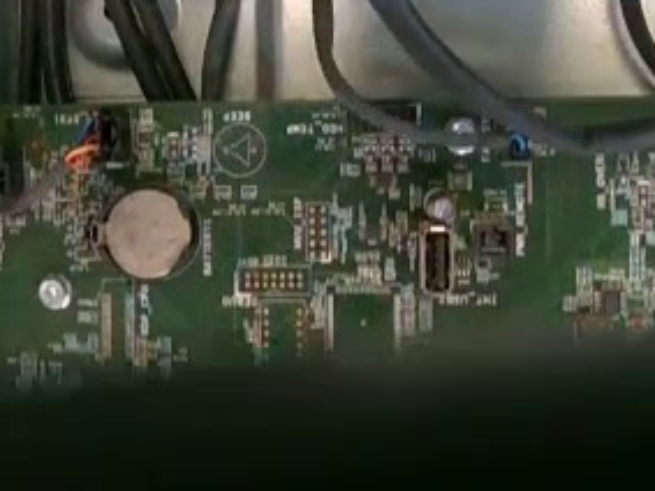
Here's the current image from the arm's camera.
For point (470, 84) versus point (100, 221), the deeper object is point (100, 221).
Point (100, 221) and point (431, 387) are 3.3 in apart.
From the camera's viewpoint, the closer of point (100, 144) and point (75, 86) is point (100, 144).
